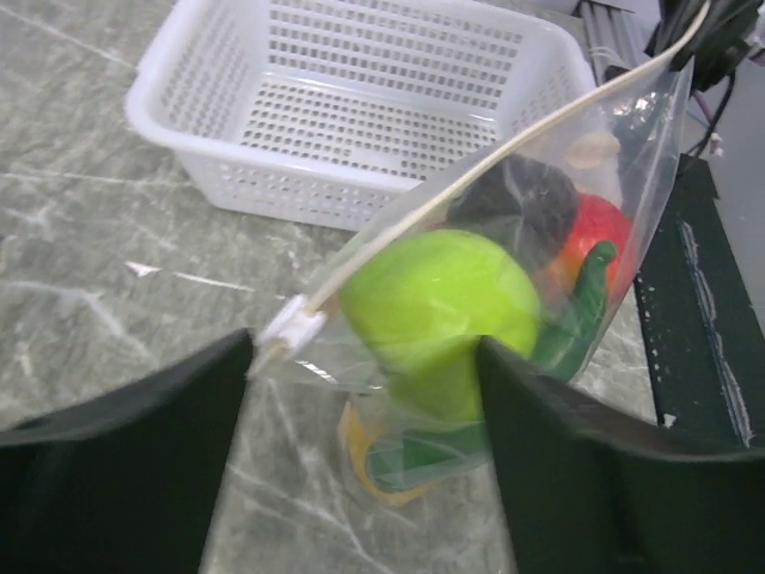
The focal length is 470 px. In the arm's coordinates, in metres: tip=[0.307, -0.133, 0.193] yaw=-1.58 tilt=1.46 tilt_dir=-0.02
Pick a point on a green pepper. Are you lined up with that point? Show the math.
Green pepper: pixel (564, 343)
Spot straight below the gripper: (360, 352)
Error right in the picture ≈ 0.078 m
Error up in the picture ≈ 0.014 m
Picture right, in the arm's axes = (cos(yaw), sin(yaw)) = (cos(-1.58), sin(-1.58)) = (-0.009, -1.000)
Picture up, in the arm's axes = (-sin(yaw), cos(yaw)) = (1.000, -0.009)
Move = error right · picture right + error up · picture up = 0.078 · (-0.009, -1.000) + 0.014 · (1.000, -0.009) = (0.013, -0.078) m
New position = tip + move = (0.307, -0.133) + (0.013, -0.078) = (0.320, -0.211) m
Length of the move = √(0.013² + (-0.078)²) = 0.079 m
Lined up (within 0.02 m)? 0.079 ≥ 0.02, so no
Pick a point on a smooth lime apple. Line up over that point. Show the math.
Smooth lime apple: pixel (442, 287)
Spot straight below the gripper: (360, 352)
Error right in the picture ≈ 0.025 m
Error up in the picture ≈ 0.017 m
Picture right, in the arm's axes = (cos(yaw), sin(yaw)) = (cos(-1.58), sin(-1.58)) = (-0.009, -1.000)
Picture up, in the arm's axes = (-sin(yaw), cos(yaw)) = (1.000, -0.009)
Move = error right · picture right + error up · picture up = 0.025 · (-0.009, -1.000) + 0.017 · (1.000, -0.009) = (0.017, -0.025) m
New position = tip + move = (0.307, -0.133) + (0.017, -0.025) = (0.324, -0.158) m
Length of the move = √(0.017² + (-0.025)²) = 0.030 m
Already lined up (within 0.02 m)? 0.030 ≥ 0.02, so no
